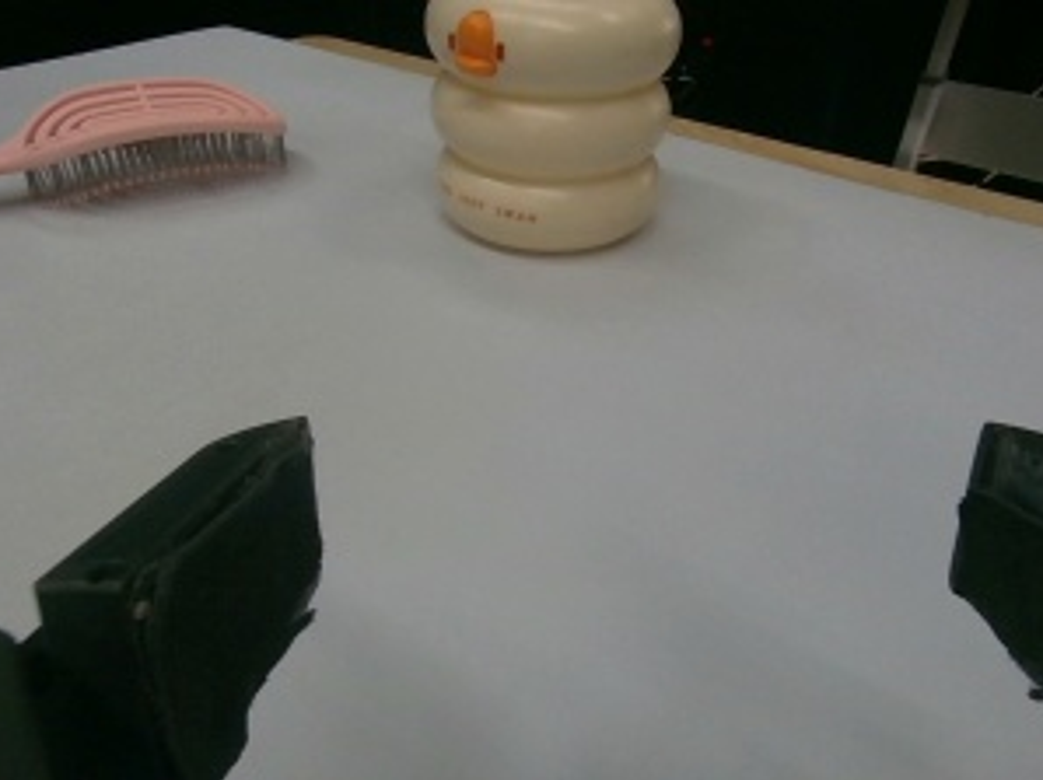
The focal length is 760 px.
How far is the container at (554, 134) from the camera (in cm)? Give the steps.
True size ≈ 9.4 cm
Edge pixels: (435, 127), (666, 127)
Apparent size = 666 - 435 = 231 px
Depth = focal length × true size / apparent size = 760 × 9.4 / 231 = 30.9 cm
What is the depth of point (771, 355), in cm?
27.4
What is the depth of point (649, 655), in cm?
17.5
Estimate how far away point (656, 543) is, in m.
0.201
